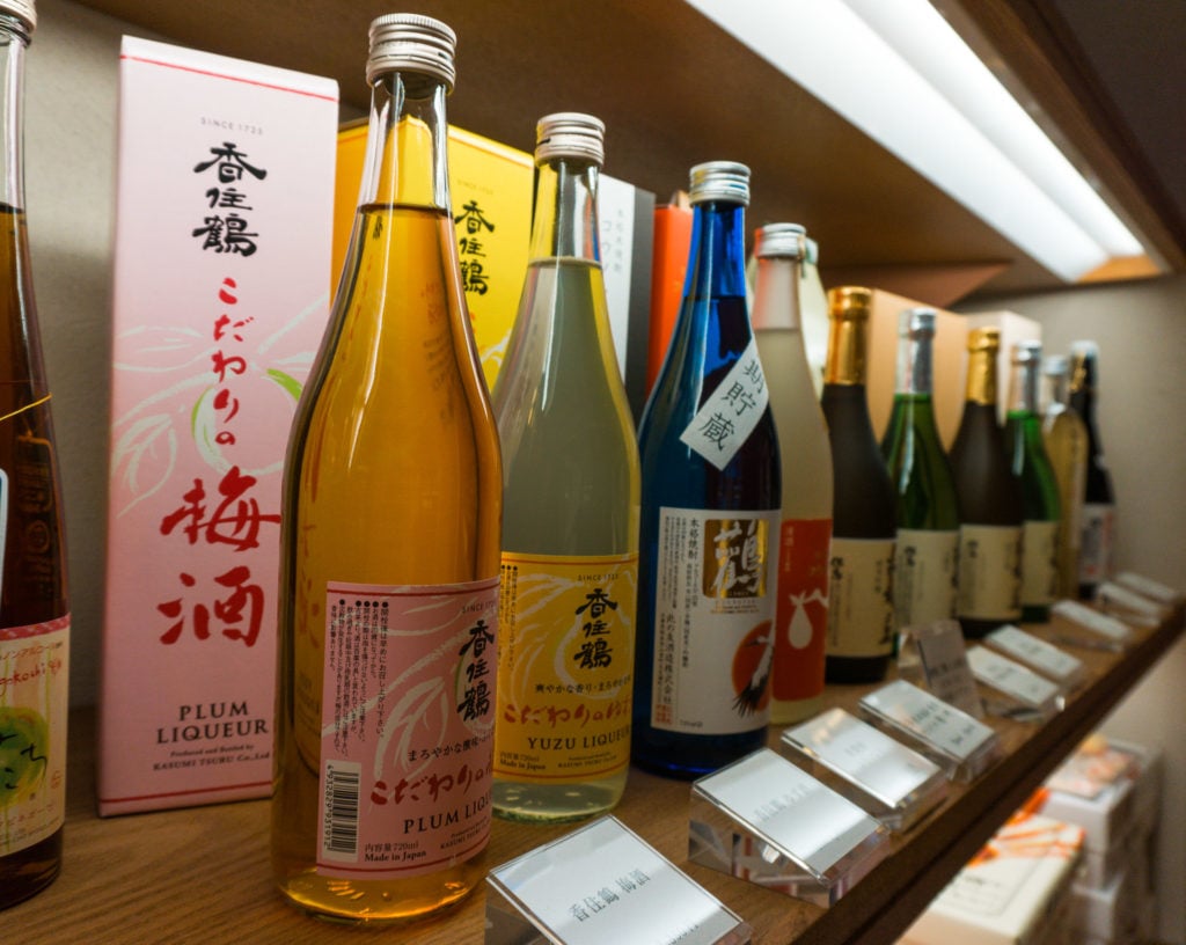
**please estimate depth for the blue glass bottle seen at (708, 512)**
approx. 61.0 cm

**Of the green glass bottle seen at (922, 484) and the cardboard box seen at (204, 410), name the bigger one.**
the cardboard box

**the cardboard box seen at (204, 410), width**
approx. 7.4 cm

